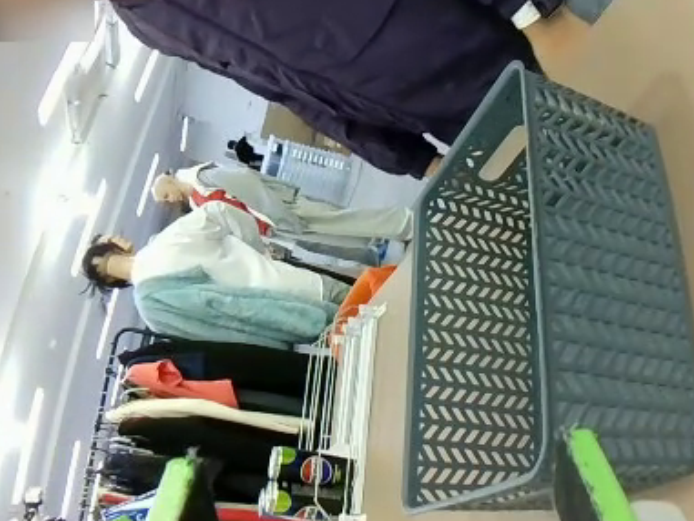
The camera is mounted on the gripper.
Operator: The grey basket at <543, 308> vs the surface at <490, 419>: is the first one nearer the camera? Answer yes or no.
Robot: yes
Operator: Find the depth of the surface at <188, 117>. Report lengths in centimeters.
Robot: Maybe 500.4 centimeters.
Operator: How far away does the surface at <693, 518> sit from the point where this was shot, in centimeters?
Robot: Roughly 35.0 centimeters from the viewpoint.
Operator: How far is the grey basket at <543, 308> to the surface at <188, 117>, in centimeters?
Robot: Best guess: 496.6 centimeters.
Operator: quick check: the surface at <569, 143> or the surface at <494, 352> closer to cam?
Robot: Going with the surface at <569, 143>.
